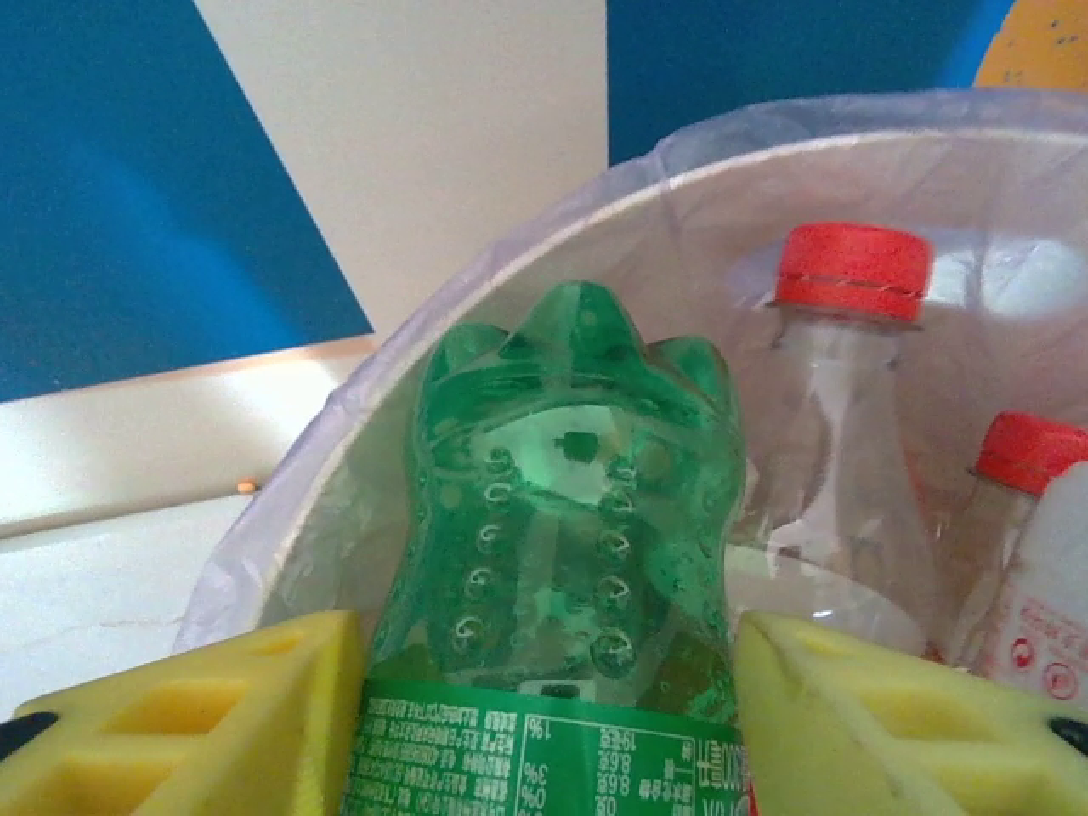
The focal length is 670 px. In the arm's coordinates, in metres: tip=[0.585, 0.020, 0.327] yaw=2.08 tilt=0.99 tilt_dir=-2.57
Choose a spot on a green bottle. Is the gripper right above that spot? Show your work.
Green bottle: pixel (570, 493)
Going straight down, the gripper lands at: (550, 646)
Offset right in the image ≈ 0.004 m
Offset up in the image ≈ 0.020 m
Image right, in the arm's axes = (cos(yaw), sin(yaw)) = (cos(2.08), sin(2.08)) = (-0.487, 0.873)
Image up, in the arm's axes = (-sin(yaw), cos(yaw)) = (-0.873, -0.487)
Move = offset right · image right + offset up · image up = 0.004 · (-0.487, 0.873) + 0.020 · (-0.873, -0.487) = (-0.019, -0.006) m
Goal = tip + move = (0.585, 0.020) + (-0.019, -0.006) = (0.566, 0.014) m
Length of the move = √((-0.019)² + (-0.006)²) = 0.01992 m
Lined up (within 0.02 m)? 0.01992 < 0.02, so yes
